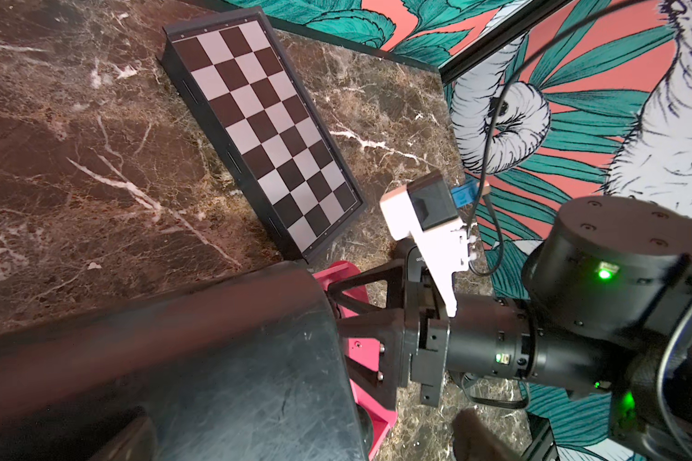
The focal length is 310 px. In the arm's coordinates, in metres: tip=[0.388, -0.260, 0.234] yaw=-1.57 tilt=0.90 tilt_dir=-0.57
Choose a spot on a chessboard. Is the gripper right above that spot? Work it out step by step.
Chessboard: pixel (235, 79)
Spot straight below the gripper: (259, 414)
Error right in the image ≈ 0.031 m (measured in the arm's xy plane; from this camera angle, the point appears left of the landing spot)
Error up in the image ≈ 0.267 m
Image right, in the arm's axes = (cos(yaw), sin(yaw)) = (cos(-1.57), sin(-1.57)) = (0.001, -1.000)
Image up, in the arm's axes = (-sin(yaw), cos(yaw)) = (1.000, 0.001)
Move = error right · image right + error up · image up = 0.031 · (0.001, -1.000) + 0.267 · (1.000, 0.001) = (0.267, -0.031) m
New position = tip + move = (0.388, -0.260) + (0.267, -0.031) = (0.655, -0.291) m
Distance to move = √(0.267² + (-0.031)²) = 0.269 m
Lined up (within 0.02 m)? 0.269 ≥ 0.02, so no
